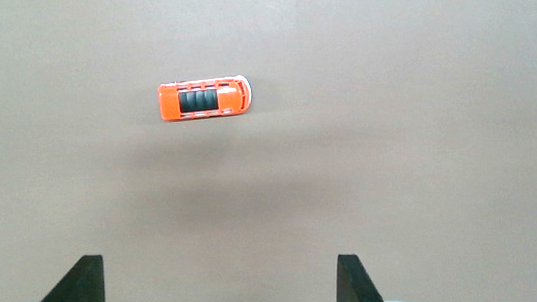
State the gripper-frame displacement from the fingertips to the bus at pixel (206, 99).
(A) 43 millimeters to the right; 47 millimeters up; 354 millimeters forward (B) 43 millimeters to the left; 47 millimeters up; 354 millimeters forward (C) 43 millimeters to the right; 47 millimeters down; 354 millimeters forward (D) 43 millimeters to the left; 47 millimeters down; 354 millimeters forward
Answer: B
